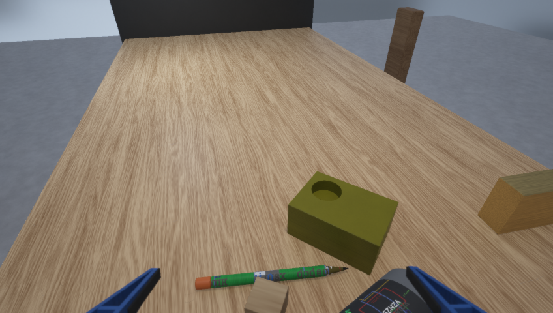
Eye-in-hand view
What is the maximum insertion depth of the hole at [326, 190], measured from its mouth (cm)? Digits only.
1.3
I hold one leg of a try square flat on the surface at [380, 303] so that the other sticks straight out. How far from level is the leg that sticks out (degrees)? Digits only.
66
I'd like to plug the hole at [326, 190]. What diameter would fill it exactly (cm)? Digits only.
3.0
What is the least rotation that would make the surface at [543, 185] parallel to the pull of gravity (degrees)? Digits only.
90
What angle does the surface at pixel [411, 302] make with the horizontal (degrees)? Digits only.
0
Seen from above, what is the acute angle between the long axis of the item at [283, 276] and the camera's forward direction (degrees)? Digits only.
84
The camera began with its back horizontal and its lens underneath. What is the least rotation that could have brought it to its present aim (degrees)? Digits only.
54
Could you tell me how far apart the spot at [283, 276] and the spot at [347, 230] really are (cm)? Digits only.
6.7
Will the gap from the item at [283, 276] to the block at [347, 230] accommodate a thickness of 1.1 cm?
no
